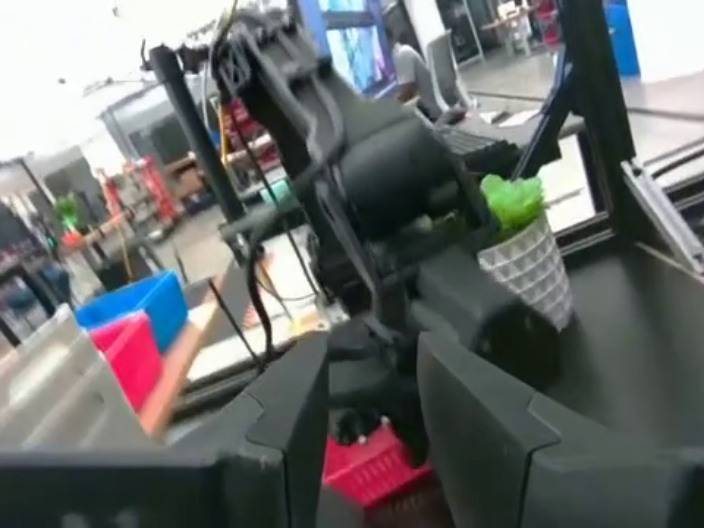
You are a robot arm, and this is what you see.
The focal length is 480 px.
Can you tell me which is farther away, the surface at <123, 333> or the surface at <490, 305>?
the surface at <123, 333>
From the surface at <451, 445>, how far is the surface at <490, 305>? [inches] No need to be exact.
roughly 6 in
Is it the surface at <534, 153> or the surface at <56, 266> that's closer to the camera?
the surface at <534, 153>
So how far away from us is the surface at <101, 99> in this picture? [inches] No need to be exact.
roughly 157 in
